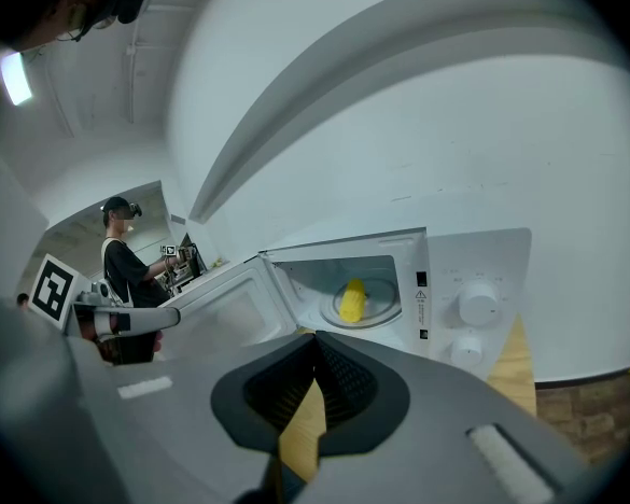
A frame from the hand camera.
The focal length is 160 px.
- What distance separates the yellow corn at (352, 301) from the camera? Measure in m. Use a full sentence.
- Relative to the camera, the yellow corn at (352, 301) sits at a depth of 0.360m.
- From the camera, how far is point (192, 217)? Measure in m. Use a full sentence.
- The estimated depth of point (192, 217) from the camera is 1.849m.
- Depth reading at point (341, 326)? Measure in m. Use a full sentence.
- Point (341, 326) appears at a camera distance of 0.356m.
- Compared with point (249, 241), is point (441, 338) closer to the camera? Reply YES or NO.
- YES.
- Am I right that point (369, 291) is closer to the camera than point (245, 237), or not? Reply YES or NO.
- YES.
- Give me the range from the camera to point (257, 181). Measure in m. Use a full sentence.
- Looking through the camera, point (257, 181) is about 0.883m away.
